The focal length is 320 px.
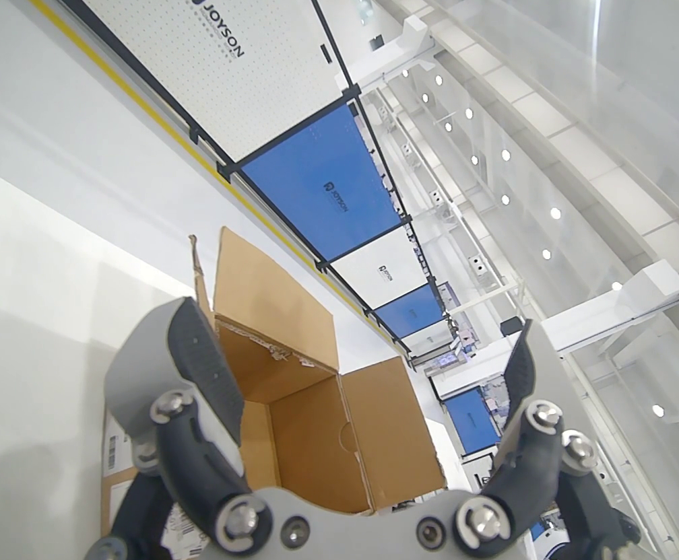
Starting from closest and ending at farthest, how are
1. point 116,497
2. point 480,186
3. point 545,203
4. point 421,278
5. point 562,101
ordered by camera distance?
1. point 116,497
2. point 421,278
3. point 562,101
4. point 545,203
5. point 480,186

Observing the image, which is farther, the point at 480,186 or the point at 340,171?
the point at 480,186

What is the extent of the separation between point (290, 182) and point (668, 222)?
5.007m

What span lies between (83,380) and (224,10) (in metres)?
2.203

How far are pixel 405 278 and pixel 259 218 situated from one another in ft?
6.825

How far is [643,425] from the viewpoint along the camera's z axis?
5.056 metres

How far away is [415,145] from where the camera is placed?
289.35 inches

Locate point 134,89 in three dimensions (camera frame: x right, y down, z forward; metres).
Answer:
(-1.183, -1.095, 1.947)

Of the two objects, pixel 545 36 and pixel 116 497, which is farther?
pixel 545 36

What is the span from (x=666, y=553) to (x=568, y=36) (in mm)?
8376

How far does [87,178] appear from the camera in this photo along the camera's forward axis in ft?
4.449

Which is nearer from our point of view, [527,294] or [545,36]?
[545,36]

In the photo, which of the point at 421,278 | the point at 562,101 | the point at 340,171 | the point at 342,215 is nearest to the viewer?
the point at 340,171

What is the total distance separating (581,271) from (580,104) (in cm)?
267.9

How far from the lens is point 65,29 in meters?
1.625

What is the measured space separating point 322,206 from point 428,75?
20.738 ft

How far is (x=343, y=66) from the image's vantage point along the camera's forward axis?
2.187m

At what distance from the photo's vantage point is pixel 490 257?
685.5cm

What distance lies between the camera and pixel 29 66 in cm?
132.7

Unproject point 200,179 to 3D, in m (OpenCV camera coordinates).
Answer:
(-0.902, -0.653, 2.185)

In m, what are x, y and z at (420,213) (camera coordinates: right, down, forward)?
(1.750, -1.439, 6.944)

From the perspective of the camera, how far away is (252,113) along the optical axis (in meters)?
2.288

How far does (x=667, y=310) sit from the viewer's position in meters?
3.983
